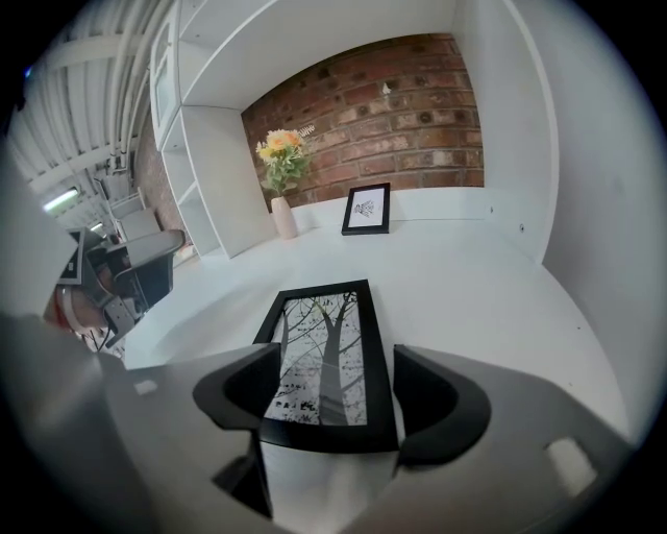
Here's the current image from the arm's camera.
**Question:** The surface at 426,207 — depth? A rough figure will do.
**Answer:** roughly 349 millimetres

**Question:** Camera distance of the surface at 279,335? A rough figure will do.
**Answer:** roughly 153 millimetres

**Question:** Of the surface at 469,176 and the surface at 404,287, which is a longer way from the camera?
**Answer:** the surface at 469,176

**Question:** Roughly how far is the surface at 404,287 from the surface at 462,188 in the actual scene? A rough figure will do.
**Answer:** roughly 325 millimetres

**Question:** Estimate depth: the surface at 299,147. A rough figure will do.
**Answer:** roughly 299 millimetres

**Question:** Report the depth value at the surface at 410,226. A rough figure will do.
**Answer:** roughly 340 millimetres

